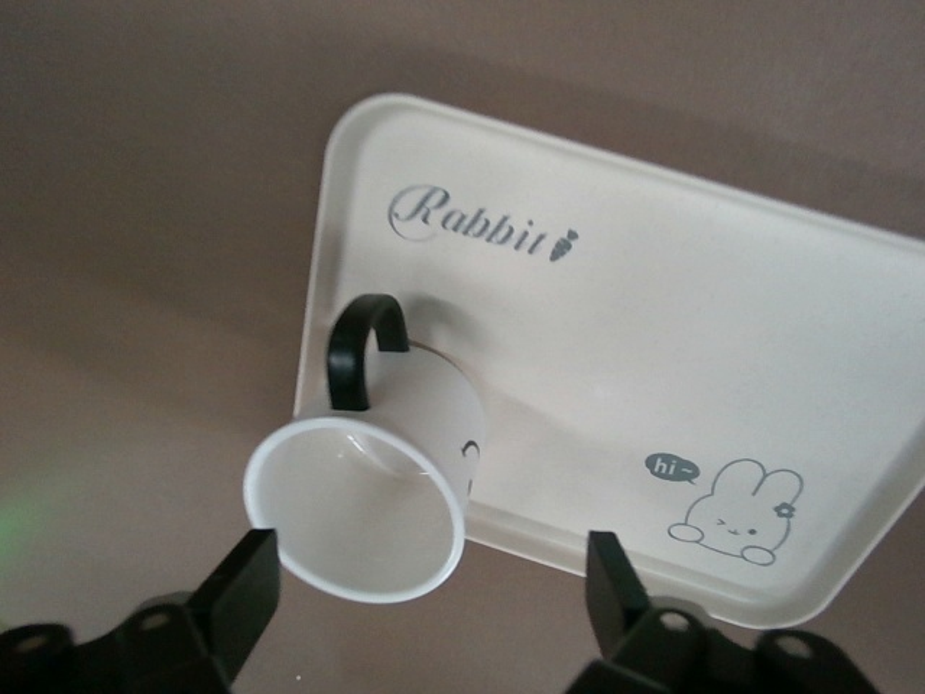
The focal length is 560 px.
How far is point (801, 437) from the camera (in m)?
0.271
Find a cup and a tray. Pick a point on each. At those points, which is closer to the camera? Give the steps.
Cup: at (362, 485), depth ≈ 30.0 cm
Tray: at (688, 350), depth ≈ 26.4 cm
Comparison: 26.4 < 30.0
Answer: tray
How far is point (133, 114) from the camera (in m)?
0.268
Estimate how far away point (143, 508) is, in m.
0.380
